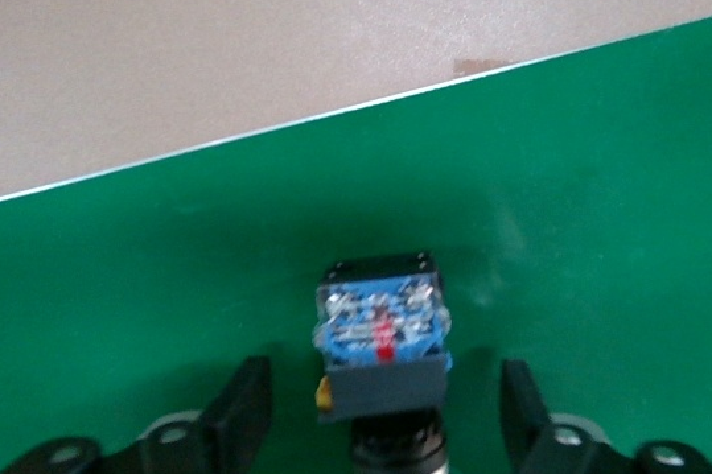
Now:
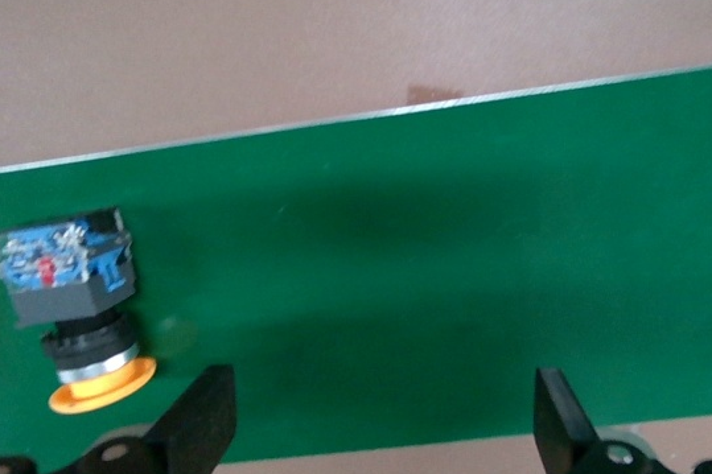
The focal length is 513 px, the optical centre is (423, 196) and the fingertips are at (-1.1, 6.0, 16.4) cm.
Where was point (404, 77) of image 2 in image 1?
[448, 50]
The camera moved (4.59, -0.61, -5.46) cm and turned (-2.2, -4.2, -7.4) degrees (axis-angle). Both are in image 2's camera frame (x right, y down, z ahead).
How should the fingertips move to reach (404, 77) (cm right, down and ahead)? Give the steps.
Same point in image 1: (448, 50)
Lens distortion: small
Without the rotation = (448, 50) rotated by (2.2, 4.2, 7.4) degrees = (507, 34)
Parallax in x = 507 - 404 = 103 px
Pixels from centre = 507 - 423 = 84 px
Depth = (focal length × move right - pixels from centre × move ahead) / parallax = (513 × 4.59 - 84 × (-5.46)) / 103 = (2354.67 - (-458.64)) / 103 = 2813.31 / 103 = 27.3 cm
Right of the camera = (x - centre x) × depth / focal length = (404 - 423) × 27.3 / 513 = -1.0 cm
Down from the camera = (y - centre y) × depth / focal length = (77 - 196) × 27.3 / 513 = -6.3 cm
From the fingertips = (right, down, depth) - fingertips = (-1.0, -6.3, 27.3) - (-1.1, 6.0, 16.4) = (0.1, -12.3, 10.9) cm
Between the fingers? no
